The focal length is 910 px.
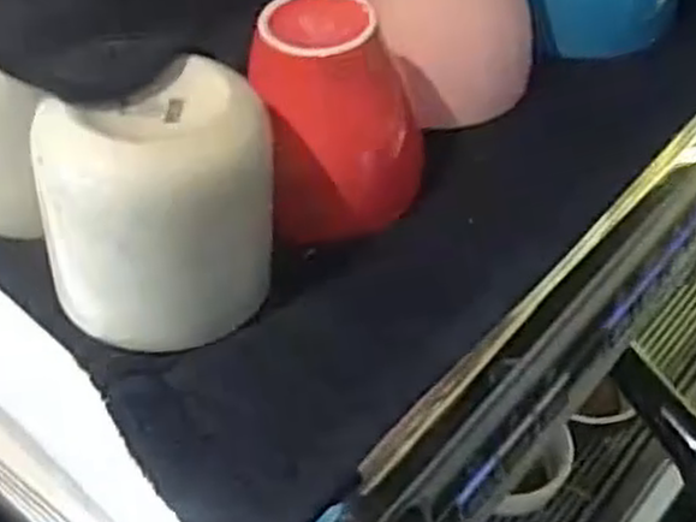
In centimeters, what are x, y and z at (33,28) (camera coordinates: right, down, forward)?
(-11.7, -8.6, 33.5)

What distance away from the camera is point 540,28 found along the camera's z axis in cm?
45.2

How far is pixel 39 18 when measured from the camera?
0.340 meters

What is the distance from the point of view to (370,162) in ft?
1.226

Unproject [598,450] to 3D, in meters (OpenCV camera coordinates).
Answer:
(0.182, 0.138, 0.672)

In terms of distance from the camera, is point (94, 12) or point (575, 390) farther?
point (575, 390)

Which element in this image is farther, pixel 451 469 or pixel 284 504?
pixel 451 469

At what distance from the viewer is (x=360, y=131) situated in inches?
14.47

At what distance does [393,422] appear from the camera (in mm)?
332

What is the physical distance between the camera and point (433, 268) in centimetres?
36.7

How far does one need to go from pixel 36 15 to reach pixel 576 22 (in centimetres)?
25.9

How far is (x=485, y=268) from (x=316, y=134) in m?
0.086

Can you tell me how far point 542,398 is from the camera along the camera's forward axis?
42.9cm

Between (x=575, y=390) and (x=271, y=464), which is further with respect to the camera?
(x=575, y=390)

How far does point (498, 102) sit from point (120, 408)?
0.718 ft

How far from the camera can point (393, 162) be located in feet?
1.245

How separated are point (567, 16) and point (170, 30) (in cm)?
20.2

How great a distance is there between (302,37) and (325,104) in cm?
2.7

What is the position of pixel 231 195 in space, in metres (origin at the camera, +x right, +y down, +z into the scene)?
(-0.041, -0.023, 0.322)

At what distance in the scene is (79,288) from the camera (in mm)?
333

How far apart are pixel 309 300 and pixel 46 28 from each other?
0.143 m

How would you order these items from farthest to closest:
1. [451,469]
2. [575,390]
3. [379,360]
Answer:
[575,390] > [451,469] > [379,360]

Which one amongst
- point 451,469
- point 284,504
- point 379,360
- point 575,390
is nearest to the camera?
point 284,504
